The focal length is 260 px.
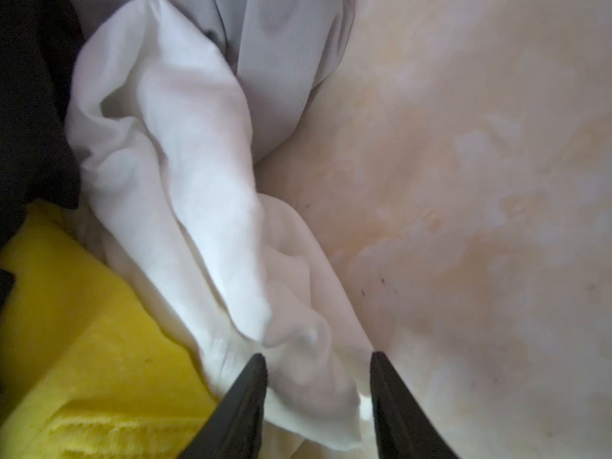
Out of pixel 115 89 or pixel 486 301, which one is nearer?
pixel 486 301

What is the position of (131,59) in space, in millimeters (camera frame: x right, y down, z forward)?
(-75, -69, 114)

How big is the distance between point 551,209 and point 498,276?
0.028 metres

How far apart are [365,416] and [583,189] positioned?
0.384ft

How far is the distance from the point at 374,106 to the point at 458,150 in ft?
0.147

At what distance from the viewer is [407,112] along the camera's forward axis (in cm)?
11.6

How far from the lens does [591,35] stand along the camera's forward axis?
8.2cm

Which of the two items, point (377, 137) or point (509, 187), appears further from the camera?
point (377, 137)

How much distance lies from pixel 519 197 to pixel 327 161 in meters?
0.084

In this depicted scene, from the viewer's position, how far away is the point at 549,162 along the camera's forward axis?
8.6 centimetres

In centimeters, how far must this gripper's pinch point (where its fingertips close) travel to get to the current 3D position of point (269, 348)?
1.9

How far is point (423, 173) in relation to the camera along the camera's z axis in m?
0.109

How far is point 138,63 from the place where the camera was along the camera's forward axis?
11.6cm

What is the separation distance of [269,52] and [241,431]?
13.6 centimetres

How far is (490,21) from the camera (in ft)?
0.328

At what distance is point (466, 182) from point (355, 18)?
10.2cm

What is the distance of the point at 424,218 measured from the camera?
0.108 m

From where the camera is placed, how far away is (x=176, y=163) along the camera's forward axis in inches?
4.09

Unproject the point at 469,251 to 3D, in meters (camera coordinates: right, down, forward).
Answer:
(0.064, 0.008, 0.098)

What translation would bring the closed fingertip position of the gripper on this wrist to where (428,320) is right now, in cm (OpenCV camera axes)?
(4.6, -1.3, 0.9)

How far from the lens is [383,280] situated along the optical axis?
0.115 metres

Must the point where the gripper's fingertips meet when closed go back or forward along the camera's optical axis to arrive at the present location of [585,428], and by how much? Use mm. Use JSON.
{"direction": "back", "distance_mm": 19}

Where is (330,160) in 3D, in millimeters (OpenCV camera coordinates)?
(13, -35, 135)

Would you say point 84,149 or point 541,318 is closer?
point 541,318

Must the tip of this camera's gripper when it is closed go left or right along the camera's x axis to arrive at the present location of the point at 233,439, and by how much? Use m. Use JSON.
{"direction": "left", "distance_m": 0.022}
